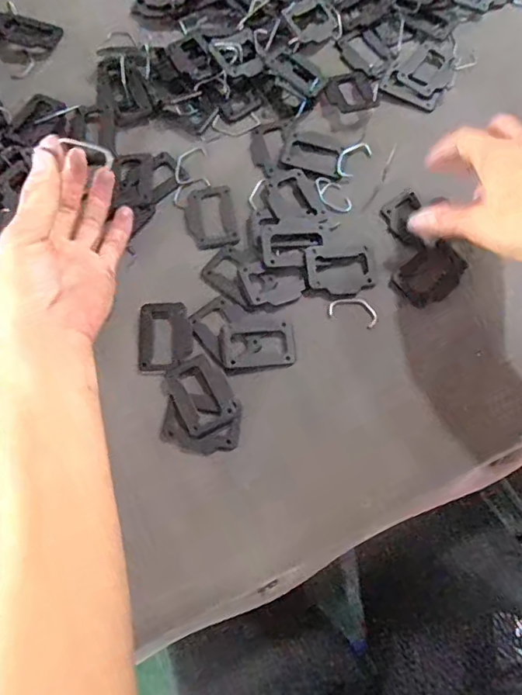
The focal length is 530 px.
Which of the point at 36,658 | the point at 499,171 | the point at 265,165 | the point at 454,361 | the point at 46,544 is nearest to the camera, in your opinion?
the point at 36,658

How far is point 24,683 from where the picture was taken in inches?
8.40

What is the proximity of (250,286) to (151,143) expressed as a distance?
0.155 meters

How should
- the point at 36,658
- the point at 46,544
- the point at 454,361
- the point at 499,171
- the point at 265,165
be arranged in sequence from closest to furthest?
the point at 36,658
the point at 46,544
the point at 499,171
the point at 454,361
the point at 265,165

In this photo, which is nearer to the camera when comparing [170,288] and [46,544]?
[46,544]

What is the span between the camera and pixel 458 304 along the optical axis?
38.9 centimetres

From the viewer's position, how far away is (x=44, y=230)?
0.296 m

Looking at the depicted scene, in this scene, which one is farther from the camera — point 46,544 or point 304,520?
point 304,520

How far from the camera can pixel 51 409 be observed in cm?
26.6

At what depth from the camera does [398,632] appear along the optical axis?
0.432 meters

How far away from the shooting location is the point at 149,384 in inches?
14.30

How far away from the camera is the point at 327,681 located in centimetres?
41.9

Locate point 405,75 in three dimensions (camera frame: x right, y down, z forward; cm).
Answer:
(12.3, -23.2, 44.9)

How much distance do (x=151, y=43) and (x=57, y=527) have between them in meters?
0.421

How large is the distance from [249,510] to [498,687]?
179 mm

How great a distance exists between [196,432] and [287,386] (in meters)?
0.069

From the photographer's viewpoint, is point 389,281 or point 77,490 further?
point 389,281

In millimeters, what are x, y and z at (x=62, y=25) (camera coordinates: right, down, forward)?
(-182, -295, 482)

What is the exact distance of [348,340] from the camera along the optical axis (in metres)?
0.378

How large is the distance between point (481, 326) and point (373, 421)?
0.109 meters

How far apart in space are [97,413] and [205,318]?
12.1 centimetres

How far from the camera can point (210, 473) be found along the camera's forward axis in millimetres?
348

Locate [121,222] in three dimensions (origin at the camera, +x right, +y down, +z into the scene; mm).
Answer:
(-97, -87, 365)
